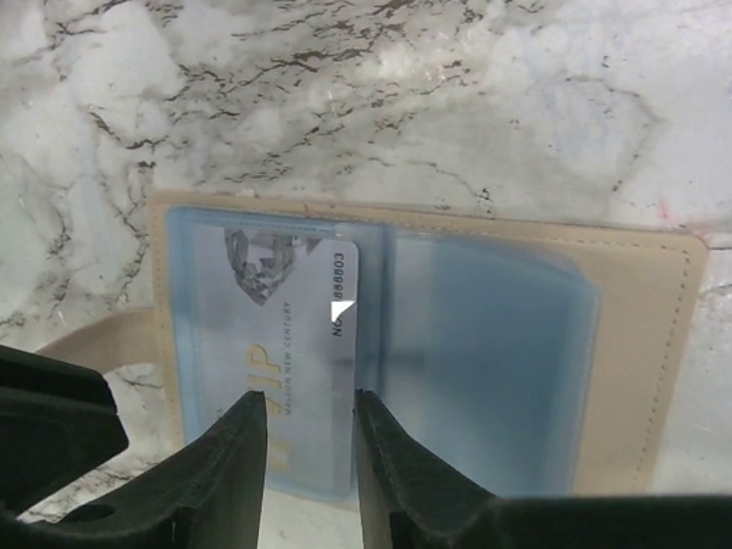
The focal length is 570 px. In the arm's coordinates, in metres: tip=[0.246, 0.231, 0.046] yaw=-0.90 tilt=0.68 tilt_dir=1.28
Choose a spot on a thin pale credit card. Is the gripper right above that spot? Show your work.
Thin pale credit card: at (275, 311)
Going straight down, the gripper lands at: (347, 368)
Error right in the image ≈ -0.023 m
Error up in the image ≈ 0.017 m
Image right, in the arm's axes = (cos(yaw), sin(yaw)) = (cos(-0.90), sin(-0.90)) = (0.622, -0.783)
Image up, in the arm's axes = (-sin(yaw), cos(yaw)) = (0.783, 0.622)
Move = error right * image right + error up * image up = -0.023 * (0.622, -0.783) + 0.017 * (0.783, 0.622) = (-0.001, 0.029) m
New position = tip + move = (0.246, 0.231) + (-0.001, 0.029) = (0.245, 0.260) m
Distance to move = sqrt((-0.001)^2 + 0.029^2) = 0.029 m
Lined up (within 0.02 m)? 0.029 >= 0.02, so no
